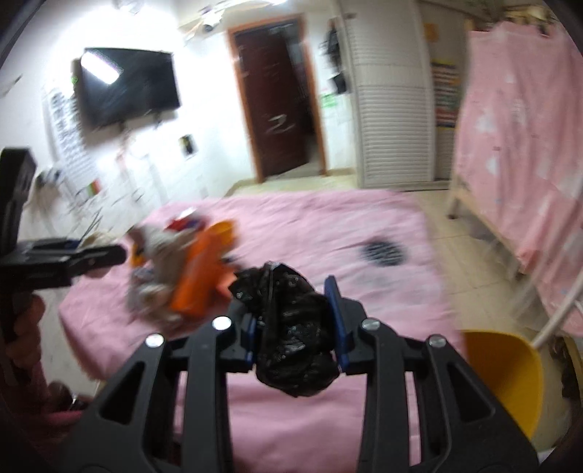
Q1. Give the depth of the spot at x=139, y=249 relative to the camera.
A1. Depth: 9.8 inches.

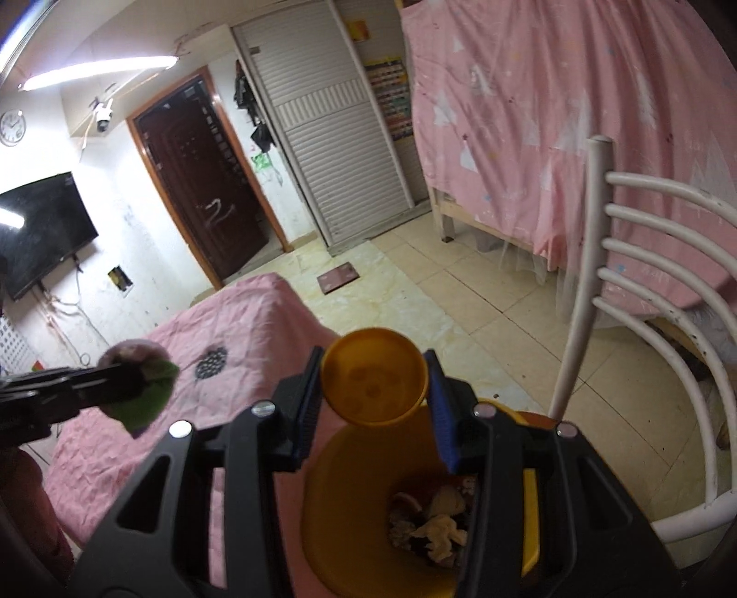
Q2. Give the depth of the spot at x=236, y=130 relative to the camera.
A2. Depth: 77.2 inches.

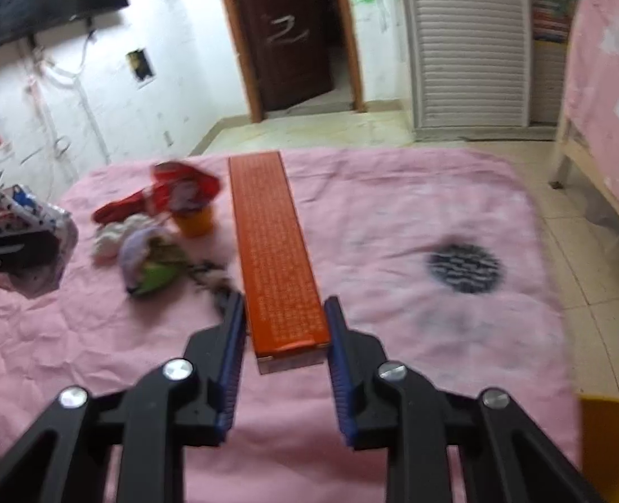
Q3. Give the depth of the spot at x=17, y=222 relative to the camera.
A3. Depth: 5.2 inches.

